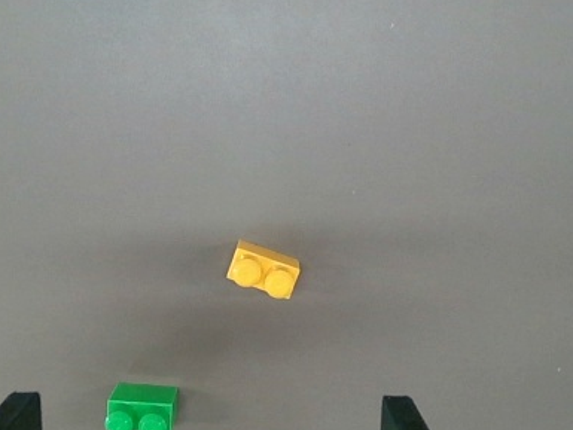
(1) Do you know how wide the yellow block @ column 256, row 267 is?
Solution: Approximately 3.7 cm
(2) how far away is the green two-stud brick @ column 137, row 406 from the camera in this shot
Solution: Approximately 54.7 cm
